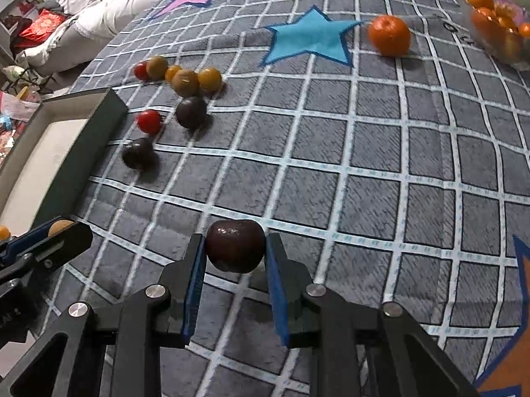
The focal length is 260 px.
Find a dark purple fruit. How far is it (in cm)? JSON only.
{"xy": [234, 243], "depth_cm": 10.9}
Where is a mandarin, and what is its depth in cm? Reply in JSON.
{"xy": [389, 34], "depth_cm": 16.3}
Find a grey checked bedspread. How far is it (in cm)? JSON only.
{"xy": [420, 180], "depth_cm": 12.8}
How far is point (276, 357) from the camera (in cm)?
11.1
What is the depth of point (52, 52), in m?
1.639
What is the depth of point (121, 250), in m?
0.177
